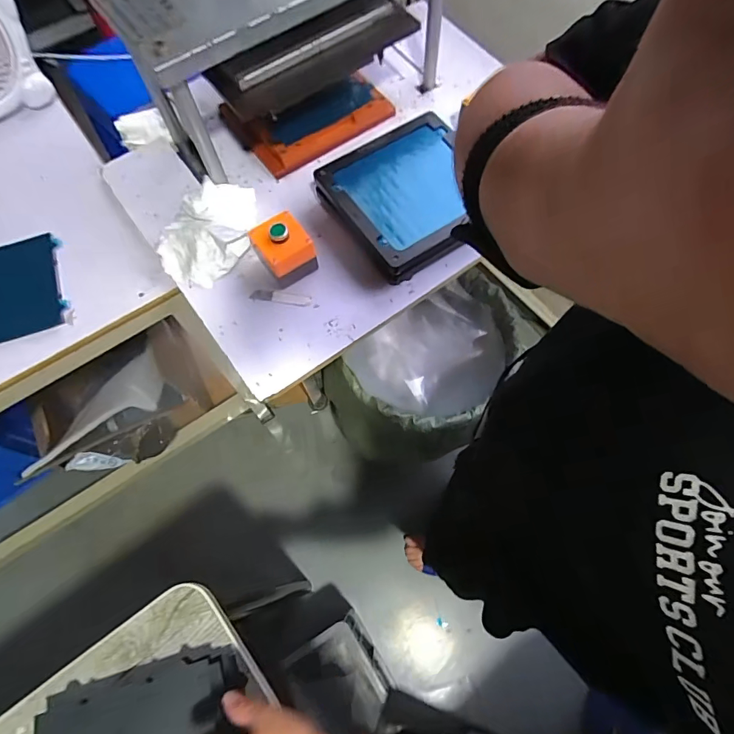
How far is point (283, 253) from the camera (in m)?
0.622
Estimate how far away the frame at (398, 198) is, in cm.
69.6
